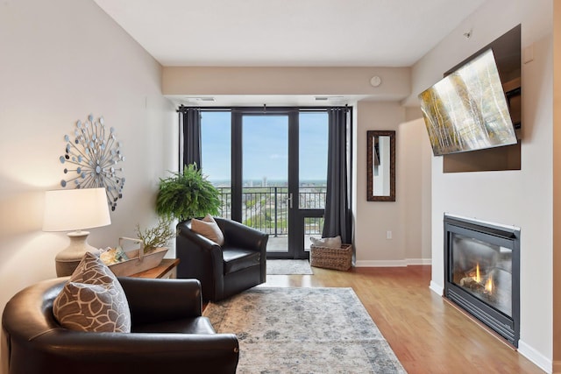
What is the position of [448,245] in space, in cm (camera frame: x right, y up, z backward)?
(173, -61, -329)

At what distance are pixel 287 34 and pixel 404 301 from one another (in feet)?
9.65

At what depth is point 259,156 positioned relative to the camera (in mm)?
4824

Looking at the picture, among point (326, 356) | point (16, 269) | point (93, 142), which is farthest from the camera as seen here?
point (93, 142)

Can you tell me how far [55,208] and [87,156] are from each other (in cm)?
76

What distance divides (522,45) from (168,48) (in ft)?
10.8

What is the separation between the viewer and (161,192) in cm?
392

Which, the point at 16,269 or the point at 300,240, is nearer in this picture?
the point at 16,269

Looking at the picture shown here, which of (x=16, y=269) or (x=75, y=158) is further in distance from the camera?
(x=75, y=158)

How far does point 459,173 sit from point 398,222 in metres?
1.57

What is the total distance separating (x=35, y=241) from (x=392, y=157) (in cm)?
407

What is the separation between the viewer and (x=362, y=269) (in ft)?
14.4

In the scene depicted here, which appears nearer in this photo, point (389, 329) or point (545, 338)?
point (545, 338)

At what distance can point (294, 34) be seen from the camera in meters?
3.20

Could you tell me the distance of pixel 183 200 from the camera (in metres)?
3.85

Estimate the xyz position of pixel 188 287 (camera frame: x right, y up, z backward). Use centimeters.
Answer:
(-54, -59, -187)

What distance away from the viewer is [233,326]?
265 cm

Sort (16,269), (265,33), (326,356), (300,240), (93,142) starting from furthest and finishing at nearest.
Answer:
(300,240), (265,33), (93,142), (326,356), (16,269)

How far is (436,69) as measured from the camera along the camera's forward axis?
346 centimetres

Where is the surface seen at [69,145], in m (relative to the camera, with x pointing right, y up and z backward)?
(-1.51, 0.30, -2.29)

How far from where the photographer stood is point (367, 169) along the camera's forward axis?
4492 mm

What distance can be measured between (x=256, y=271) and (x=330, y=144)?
222 cm

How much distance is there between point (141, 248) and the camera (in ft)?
8.20
